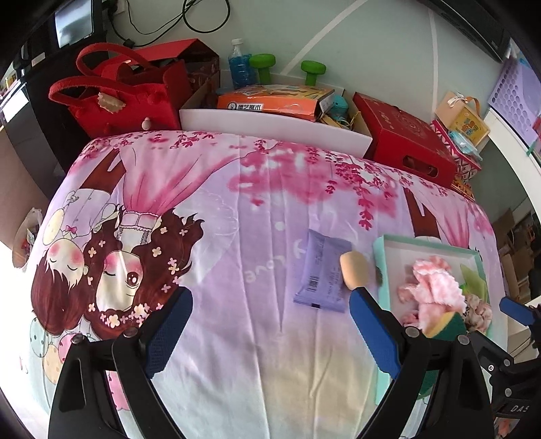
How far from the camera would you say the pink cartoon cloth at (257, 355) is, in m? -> 0.190
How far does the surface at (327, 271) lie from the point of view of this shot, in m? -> 0.227
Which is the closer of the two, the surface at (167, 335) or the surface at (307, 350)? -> surface at (167, 335)
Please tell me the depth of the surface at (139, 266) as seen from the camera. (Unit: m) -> 0.218
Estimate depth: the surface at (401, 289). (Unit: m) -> 0.236
